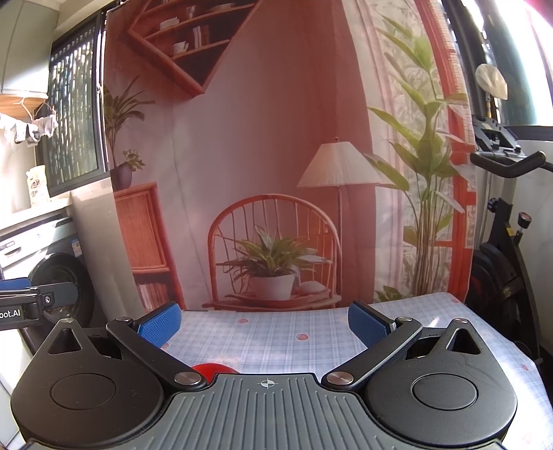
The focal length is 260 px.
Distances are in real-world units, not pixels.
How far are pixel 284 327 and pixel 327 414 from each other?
61.3 centimetres

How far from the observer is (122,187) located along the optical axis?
76.3cm

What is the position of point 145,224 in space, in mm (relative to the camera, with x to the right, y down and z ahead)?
(-396, -58, 789)

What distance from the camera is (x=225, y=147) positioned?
691 mm

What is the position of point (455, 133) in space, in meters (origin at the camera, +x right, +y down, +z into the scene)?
(0.583, -0.332, 0.581)

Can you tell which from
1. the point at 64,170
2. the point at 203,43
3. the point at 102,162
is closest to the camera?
the point at 203,43

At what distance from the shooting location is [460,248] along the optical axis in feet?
2.230

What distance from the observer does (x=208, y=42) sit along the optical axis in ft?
1.939

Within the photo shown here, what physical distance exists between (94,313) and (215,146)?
1.298 m

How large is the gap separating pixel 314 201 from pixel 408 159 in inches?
12.32

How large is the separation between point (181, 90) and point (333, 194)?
0.545 m

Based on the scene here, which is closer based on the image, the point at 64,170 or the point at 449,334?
the point at 449,334

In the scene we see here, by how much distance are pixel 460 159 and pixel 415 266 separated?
38.1 cm

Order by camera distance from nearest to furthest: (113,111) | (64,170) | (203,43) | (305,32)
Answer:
(305,32), (203,43), (113,111), (64,170)

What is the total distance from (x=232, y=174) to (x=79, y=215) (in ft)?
3.760

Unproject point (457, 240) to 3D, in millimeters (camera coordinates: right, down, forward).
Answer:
(630, -7, 676)

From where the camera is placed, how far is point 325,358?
0.500 metres

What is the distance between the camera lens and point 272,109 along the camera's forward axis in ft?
2.106

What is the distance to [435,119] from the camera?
58.0 cm

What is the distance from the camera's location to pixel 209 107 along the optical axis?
66.0 centimetres

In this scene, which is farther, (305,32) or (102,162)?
(102,162)

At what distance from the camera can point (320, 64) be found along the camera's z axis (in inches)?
22.93

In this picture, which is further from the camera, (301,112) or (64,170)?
(64,170)
